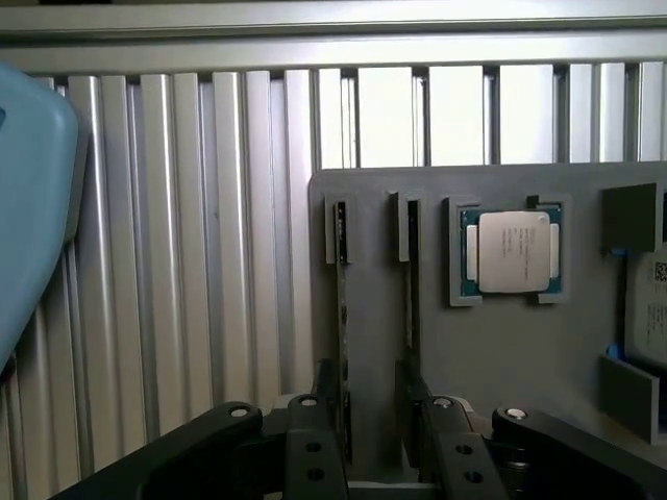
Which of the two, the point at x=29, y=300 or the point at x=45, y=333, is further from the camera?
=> The point at x=45, y=333.
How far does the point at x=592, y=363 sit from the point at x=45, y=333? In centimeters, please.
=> 31.6 centimetres.
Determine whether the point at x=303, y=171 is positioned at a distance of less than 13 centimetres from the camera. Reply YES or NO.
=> NO.
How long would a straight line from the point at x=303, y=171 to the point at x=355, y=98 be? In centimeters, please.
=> 5.1 centimetres.
